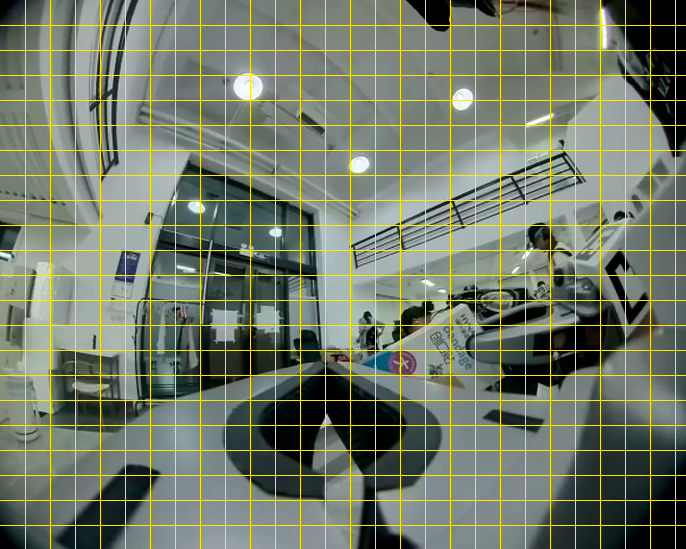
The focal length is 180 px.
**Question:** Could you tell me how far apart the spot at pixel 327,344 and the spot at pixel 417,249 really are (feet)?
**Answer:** 10.0

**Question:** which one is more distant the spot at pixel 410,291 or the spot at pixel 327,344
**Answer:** spot at pixel 410,291

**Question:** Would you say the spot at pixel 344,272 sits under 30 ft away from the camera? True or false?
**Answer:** True

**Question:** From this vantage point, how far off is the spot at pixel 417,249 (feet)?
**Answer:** 13.7

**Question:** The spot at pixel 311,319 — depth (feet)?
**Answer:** 13.3

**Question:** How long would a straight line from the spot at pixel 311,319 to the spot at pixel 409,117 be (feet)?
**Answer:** 18.6

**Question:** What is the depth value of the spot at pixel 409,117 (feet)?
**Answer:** 12.0

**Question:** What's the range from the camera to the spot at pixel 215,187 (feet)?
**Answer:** 9.9

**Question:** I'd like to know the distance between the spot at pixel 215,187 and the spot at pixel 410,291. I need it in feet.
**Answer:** 24.2

